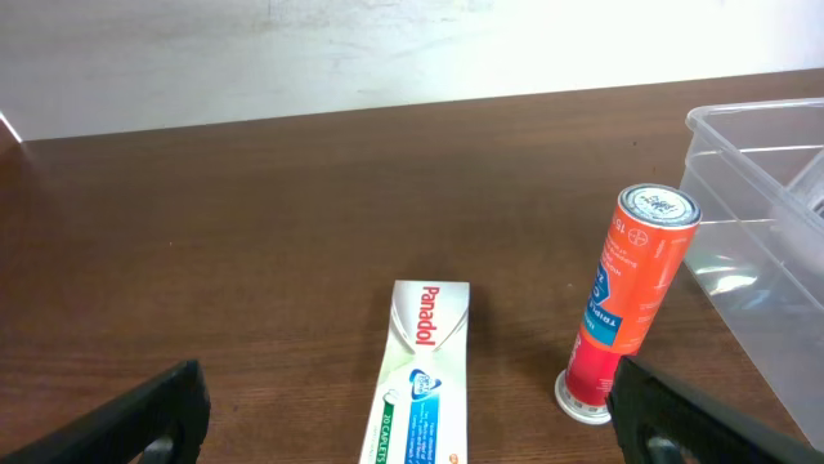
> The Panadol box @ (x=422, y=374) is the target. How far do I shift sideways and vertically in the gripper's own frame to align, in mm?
right: 6, down: 96
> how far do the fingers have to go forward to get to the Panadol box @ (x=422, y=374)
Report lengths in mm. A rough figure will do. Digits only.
98
